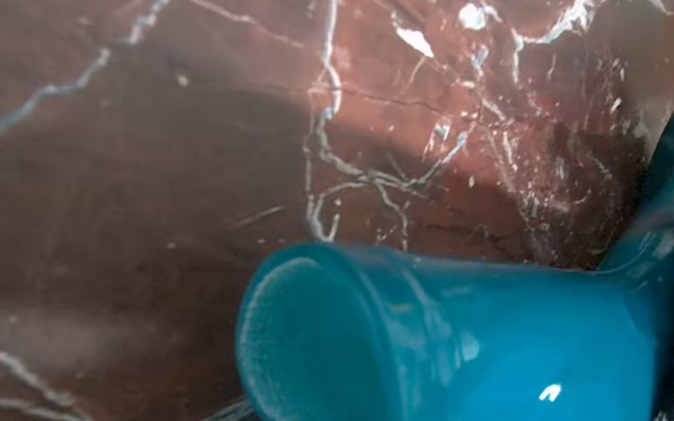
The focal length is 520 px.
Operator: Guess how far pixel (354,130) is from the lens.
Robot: 5.4 in from the camera.
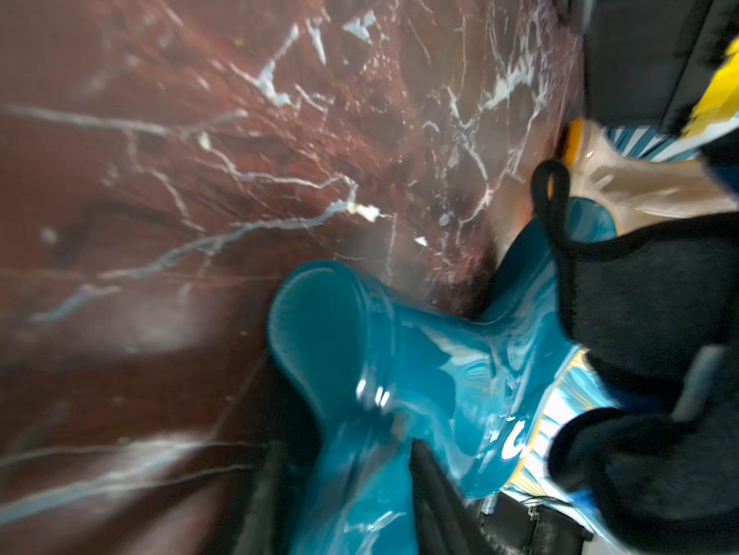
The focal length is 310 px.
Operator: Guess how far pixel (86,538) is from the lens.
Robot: 2.5 in from the camera.
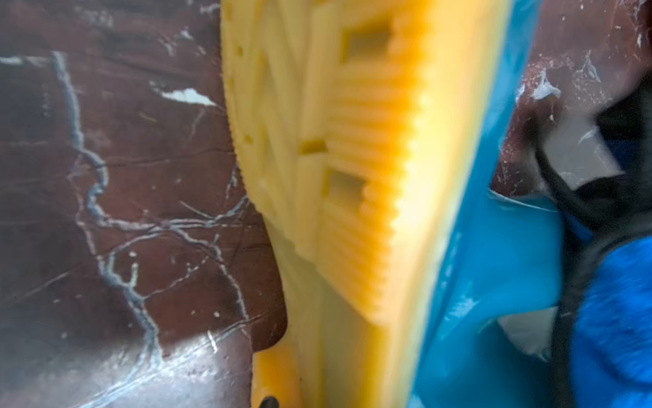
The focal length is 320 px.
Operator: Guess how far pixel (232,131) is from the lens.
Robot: 4.1 in from the camera.
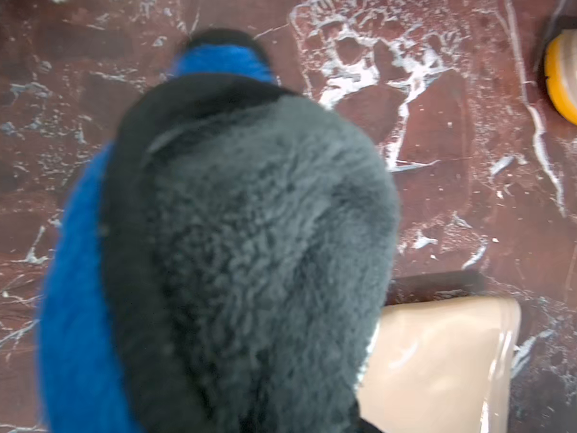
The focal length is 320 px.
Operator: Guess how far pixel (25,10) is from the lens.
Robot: 6.8 in from the camera.
